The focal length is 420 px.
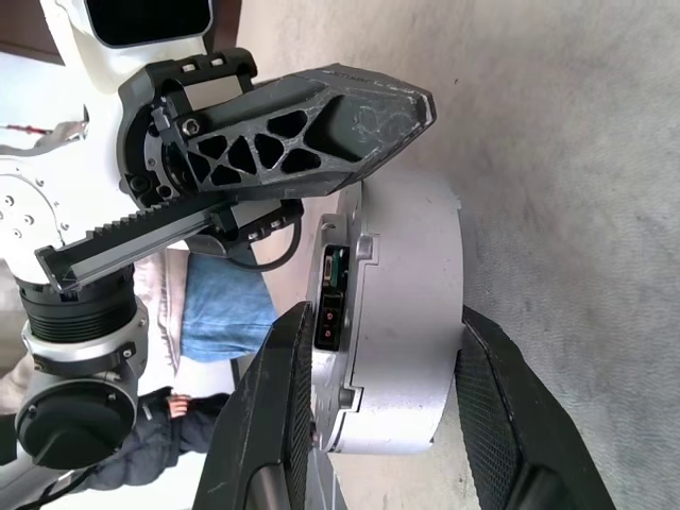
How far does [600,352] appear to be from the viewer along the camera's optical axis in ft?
0.304

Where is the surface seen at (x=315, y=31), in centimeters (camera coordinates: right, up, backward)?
(-1.5, 16.3, -30.4)

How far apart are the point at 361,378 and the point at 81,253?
0.231ft

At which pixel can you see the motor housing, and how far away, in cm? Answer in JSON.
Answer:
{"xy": [398, 318], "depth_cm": 8.7}

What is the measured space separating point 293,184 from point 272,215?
0.040 meters

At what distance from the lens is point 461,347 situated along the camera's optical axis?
87 mm

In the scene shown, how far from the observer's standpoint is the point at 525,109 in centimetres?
11.7

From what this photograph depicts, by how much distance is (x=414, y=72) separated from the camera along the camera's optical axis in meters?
0.175

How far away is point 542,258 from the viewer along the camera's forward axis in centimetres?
10.8

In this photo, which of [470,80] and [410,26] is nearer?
[470,80]

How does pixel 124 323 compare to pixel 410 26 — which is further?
pixel 124 323

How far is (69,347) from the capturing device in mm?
226

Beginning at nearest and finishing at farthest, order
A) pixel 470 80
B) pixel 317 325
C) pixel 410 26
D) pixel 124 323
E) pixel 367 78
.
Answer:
1. pixel 367 78
2. pixel 317 325
3. pixel 470 80
4. pixel 410 26
5. pixel 124 323

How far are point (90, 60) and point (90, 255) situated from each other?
55mm

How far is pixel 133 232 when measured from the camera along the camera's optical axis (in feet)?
0.346

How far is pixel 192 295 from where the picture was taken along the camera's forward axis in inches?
31.88

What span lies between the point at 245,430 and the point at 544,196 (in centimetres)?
9.2

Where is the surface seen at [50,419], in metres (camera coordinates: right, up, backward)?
(-0.154, -0.089, -0.225)
